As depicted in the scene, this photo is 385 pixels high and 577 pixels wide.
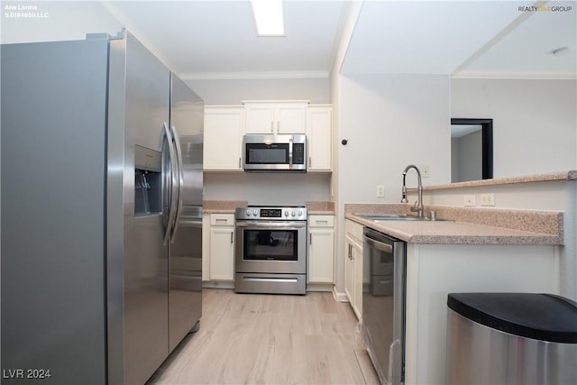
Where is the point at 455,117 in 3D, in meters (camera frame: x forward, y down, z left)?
(3.05, -0.89, -1.98)

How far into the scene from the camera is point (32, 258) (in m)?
1.17

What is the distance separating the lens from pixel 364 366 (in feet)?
5.24

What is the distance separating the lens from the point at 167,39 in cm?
276

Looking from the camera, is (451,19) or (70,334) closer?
(70,334)

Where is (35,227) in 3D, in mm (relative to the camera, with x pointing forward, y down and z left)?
(1175, 161, 1155)

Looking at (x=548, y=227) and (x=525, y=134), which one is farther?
(x=525, y=134)

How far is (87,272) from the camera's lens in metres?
1.16

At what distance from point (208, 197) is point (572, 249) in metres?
3.37

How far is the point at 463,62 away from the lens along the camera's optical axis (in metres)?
2.48

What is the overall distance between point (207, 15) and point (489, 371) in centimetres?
302

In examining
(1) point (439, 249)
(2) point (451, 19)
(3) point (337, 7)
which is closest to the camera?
(1) point (439, 249)

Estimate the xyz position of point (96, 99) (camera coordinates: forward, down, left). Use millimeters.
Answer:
(1175, -424, 879)

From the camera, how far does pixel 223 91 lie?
11.6ft

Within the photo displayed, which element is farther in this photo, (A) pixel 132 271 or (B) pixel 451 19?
(B) pixel 451 19

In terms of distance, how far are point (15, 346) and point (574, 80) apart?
17.5 feet

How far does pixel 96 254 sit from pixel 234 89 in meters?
2.90

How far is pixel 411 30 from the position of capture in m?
1.97

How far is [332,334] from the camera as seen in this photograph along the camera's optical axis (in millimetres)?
1977

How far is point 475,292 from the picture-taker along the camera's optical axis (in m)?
1.05

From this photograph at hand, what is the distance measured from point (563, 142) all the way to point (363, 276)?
3.14m

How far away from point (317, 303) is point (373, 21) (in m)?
2.50

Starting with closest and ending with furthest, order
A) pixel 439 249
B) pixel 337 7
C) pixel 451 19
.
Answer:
pixel 439 249, pixel 451 19, pixel 337 7
